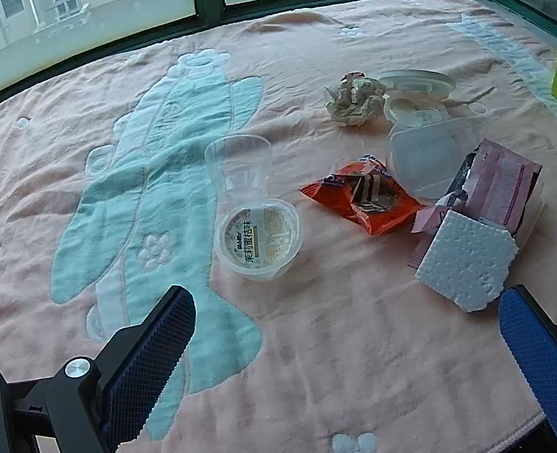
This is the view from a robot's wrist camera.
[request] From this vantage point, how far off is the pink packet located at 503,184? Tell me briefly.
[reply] Estimated at 26.0 cm.
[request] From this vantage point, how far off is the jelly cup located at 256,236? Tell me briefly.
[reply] Estimated at 29.7 cm.
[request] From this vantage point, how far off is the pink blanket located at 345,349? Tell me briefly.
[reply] Estimated at 25.3 cm.
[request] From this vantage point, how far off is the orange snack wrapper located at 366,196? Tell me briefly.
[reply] Estimated at 30.2 cm.
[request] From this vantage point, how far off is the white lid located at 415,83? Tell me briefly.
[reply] Estimated at 35.5 cm.
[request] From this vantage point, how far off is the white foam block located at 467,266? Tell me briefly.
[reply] Estimated at 24.0 cm.
